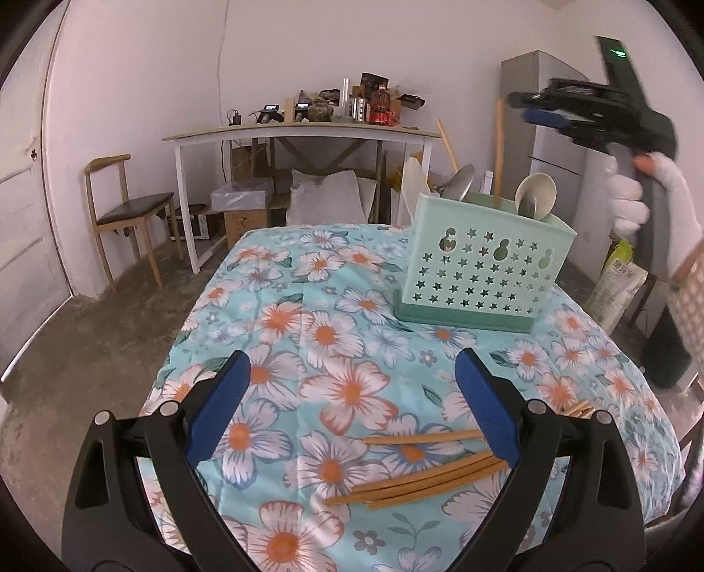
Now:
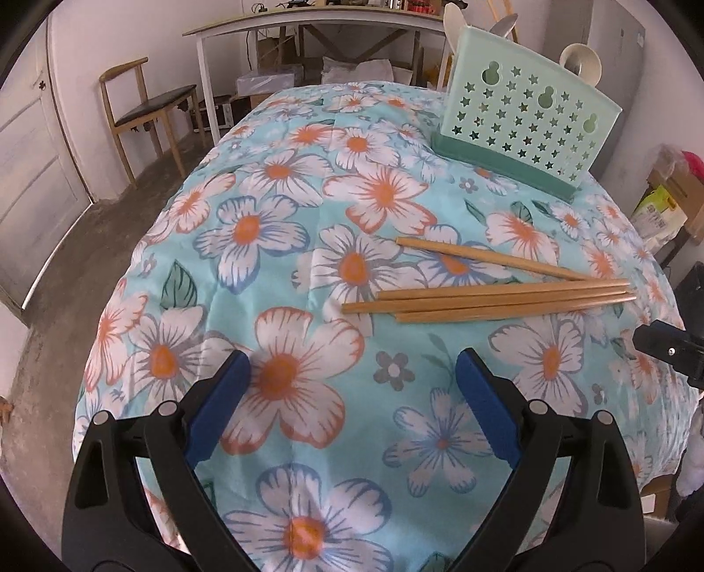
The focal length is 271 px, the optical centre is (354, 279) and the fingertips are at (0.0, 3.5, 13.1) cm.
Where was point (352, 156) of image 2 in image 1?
[321, 352]
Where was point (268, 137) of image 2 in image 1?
[243, 311]
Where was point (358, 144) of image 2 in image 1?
[326, 334]
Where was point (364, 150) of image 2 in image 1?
[331, 342]
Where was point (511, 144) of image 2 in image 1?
[469, 299]
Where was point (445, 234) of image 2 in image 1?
[405, 424]
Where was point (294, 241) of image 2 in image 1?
[280, 451]
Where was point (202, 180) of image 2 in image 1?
[188, 363]
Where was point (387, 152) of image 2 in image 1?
[352, 342]
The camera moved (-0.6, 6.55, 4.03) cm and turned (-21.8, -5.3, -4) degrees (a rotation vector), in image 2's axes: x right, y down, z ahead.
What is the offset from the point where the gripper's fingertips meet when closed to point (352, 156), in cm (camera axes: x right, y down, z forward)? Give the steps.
Same point in image 1: (321, 352)
Lens distortion: too large to triangulate
Depth by eye ≈ 19.1 cm
Right of the camera ≈ -0.1 cm
Down from the camera ≈ -9.4 cm
From the fingertips = (right, down, depth) − fingertips = (-0.1, -9.4, 19.1) − (0.0, 3.5, 13.1) = (-0.1, -12.9, 6.0) cm
Would closing now pinch that exact spot? no
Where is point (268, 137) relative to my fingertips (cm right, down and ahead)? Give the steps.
Same point in image 1: (243, 311)
Lens distortion: too large to triangulate
Depth by eye ≈ 23.7 cm
Right of the camera ≈ -8.6 cm
Down from the camera ≈ -14.5 cm
From the fingertips = (right, down, depth) − fingertips = (-8.6, -14.5, 23.7) − (0.0, 3.5, 13.1) = (-8.6, -18.0, 10.6) cm
Would closing now pinch that exact spot? no
